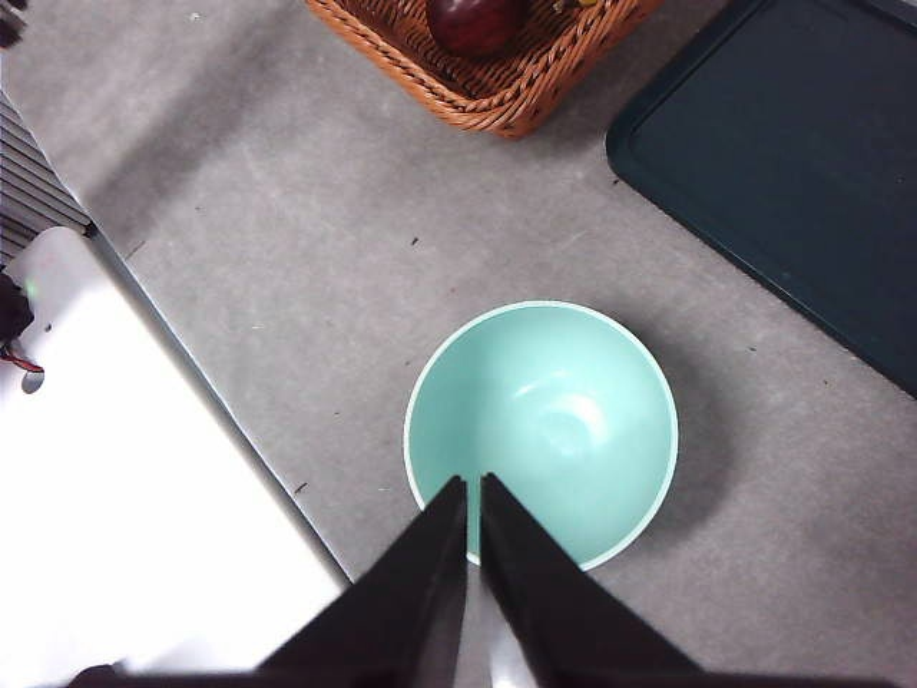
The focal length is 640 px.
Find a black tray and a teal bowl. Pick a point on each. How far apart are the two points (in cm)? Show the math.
Black tray: at (771, 139), depth ≈ 34.1 cm
Teal bowl: at (542, 394), depth ≈ 33.9 cm
Gap in the image plane ≈ 18.0 cm
Depth gap = 34.1 - 33.9 = 0.2 cm
Distance = sqrt(gap in the image plane^2 + depth gap^2) = sqrt(18.0^2 + 0.2^2) = 18.0 cm
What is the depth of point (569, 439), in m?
0.329
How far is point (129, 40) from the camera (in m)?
0.530
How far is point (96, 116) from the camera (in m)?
0.513
